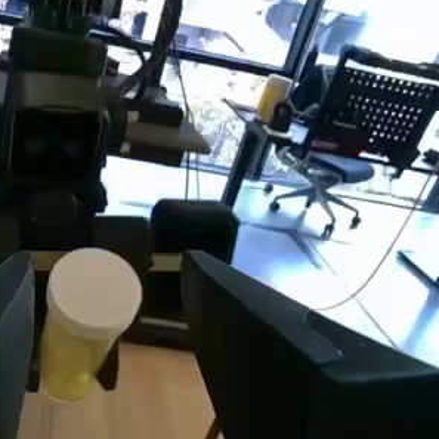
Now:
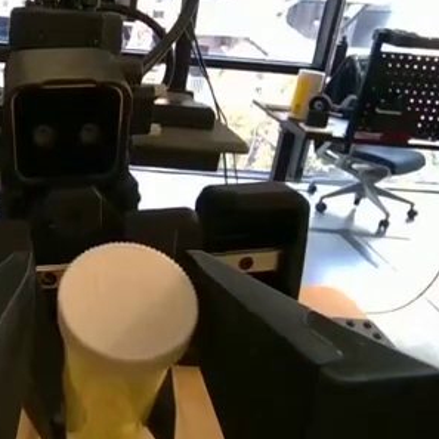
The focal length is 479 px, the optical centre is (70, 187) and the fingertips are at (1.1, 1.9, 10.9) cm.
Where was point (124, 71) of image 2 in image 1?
[106, 101]
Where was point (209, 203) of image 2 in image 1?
[162, 213]
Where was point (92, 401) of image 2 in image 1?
[61, 357]
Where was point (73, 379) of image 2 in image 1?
[49, 340]
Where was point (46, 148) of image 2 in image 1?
[35, 155]
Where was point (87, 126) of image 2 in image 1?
[71, 141]
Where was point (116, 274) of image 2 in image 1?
[90, 274]
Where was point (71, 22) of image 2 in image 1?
[64, 48]
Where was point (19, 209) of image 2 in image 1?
[6, 204]
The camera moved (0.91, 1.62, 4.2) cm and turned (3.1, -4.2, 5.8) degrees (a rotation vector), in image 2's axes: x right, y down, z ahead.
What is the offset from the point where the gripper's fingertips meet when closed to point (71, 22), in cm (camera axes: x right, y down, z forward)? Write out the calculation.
Same point in image 1: (64, 48)
Lens distortion: small
Without the rotation = (64, 48) rotated by (-3.1, 4.2, -5.8) degrees = (86, 75)
Parallax in y = 75 - 22 = 53 px
Pixels from centre = 75 - 187 = -112 px
Depth = (focal length · move down - pixels from centre · move ahead) / parallax = (479 · 1.62 - (-112) · 4.2) / 53 = (775.98 - (-470.4)) / 53 = 1246.38 / 53 = 23.5 cm
Right of the camera = (x - centre x) · depth / focal length = (71 - 70) · 23.5 / 479 = 0.0 cm
Down from the camera = (y - centre y) · depth / focal length = (22 - 187) · 23.5 / 479 = -8.1 cm
From the fingertips = (right, down, depth) - fingertips = (0.0, -8.1, 23.5) - (1.1, 1.9, 10.9) = (-1.1, -10.0, 12.6) cm
Between the fingers? no
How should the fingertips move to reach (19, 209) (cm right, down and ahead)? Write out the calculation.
Same point in image 1: (6, 204)
Lens distortion: small
Without the rotation = (6, 204) rotated by (-3.1, 4.2, -5.8) degrees = (45, 234)
Parallax in x = 45 - 19 = 26 px
Pixels from centre = 45 - 70 = -25 px
Depth = (focal length · move right - pixels from centre · move ahead) / parallax = (479 · 0.91 - (-25) · 4.2) / 26 = (435.89 - (-105)) / 26 = 540.89 / 26 = 20.8 cm
Right of the camera = (x - centre x) · depth / focal length = (19 - 70) · 20.8 / 479 = -2.2 cm
Down from the camera = (y - centre y) · depth / focal length = (209 - 187) · 20.8 / 479 = 1.0 cm
From the fingertips = (right, down, depth) - fingertips = (-2.2, 1.0, 20.8) - (1.1, 1.9, 10.9) = (-3.3, -0.9, 9.9) cm
Between the fingers? no
